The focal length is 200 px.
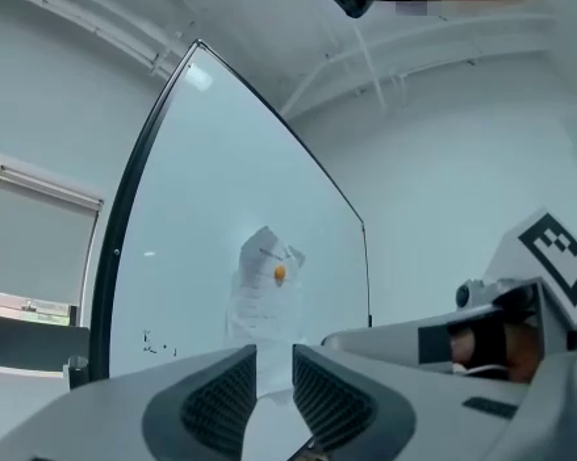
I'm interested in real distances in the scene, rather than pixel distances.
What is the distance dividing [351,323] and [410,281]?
2.741ft

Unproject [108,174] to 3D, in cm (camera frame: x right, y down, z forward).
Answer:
(-118.5, -40.7, 101.4)

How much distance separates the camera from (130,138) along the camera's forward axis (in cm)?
115.3

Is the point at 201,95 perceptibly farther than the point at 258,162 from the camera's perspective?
No

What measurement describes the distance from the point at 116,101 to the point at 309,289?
5.972ft

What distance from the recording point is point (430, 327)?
0.083 metres

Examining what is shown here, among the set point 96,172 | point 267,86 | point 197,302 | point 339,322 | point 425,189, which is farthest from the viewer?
point 267,86

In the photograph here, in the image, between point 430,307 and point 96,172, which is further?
point 430,307

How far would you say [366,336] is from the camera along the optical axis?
0.103 m

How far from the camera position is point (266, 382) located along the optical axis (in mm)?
293

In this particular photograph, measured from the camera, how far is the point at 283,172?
1.574 feet

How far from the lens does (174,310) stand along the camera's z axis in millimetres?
200

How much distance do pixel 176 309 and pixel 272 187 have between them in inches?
12.21

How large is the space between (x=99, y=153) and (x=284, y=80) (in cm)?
214.9

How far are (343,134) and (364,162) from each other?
1.562ft

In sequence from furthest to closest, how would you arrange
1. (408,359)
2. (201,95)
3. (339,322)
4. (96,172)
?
(96,172)
(339,322)
(201,95)
(408,359)

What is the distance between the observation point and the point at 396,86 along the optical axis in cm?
167.0

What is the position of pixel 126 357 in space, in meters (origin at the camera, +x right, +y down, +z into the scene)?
(-0.165, 0.129, 0.141)

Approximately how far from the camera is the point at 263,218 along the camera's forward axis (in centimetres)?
37.9

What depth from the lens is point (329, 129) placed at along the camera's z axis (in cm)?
219.1

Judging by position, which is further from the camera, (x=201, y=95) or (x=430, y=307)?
(x=430, y=307)

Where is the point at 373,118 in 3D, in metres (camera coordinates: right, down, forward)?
(0.919, -1.201, 1.934)

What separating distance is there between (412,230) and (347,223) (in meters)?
0.840
